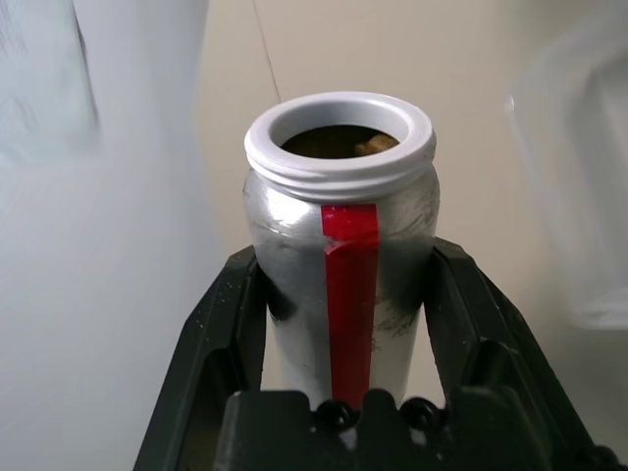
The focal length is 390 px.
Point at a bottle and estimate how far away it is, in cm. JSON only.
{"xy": [340, 246], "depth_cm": 8.6}
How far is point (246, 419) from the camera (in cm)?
6.1
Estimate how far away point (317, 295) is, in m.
0.096
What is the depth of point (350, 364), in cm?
10.9
